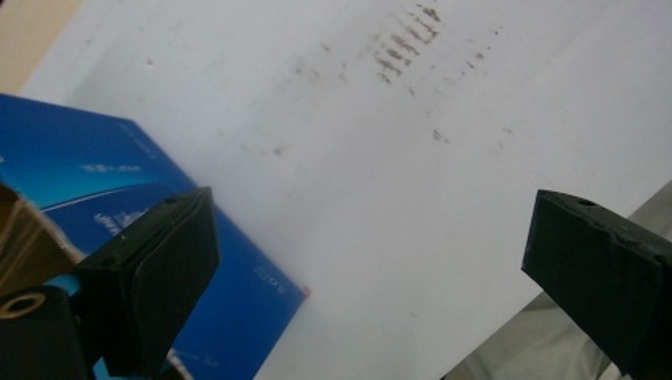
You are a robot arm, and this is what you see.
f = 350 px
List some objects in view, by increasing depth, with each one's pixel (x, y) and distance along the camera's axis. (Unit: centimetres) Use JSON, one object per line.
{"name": "blue cardboard box", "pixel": [94, 174], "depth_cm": 22.6}
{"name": "gray fabric", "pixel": [541, 342], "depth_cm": 43.4}

